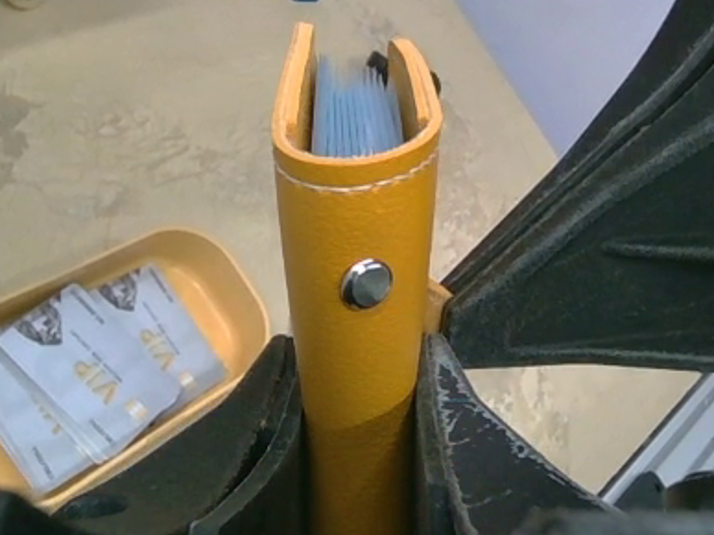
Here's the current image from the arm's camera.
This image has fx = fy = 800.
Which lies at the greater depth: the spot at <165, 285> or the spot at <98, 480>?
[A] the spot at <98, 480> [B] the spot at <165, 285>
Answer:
[B]
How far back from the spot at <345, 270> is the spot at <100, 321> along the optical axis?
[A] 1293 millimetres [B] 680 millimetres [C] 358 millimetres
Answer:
[C]
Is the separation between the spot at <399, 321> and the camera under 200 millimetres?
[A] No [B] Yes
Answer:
[B]
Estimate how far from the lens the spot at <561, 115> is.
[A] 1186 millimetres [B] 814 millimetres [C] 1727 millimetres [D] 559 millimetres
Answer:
[B]
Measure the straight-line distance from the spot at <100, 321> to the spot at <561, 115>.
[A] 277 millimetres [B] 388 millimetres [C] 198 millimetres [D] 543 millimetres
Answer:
[D]
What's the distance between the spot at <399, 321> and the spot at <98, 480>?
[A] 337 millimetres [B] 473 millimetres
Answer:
[A]
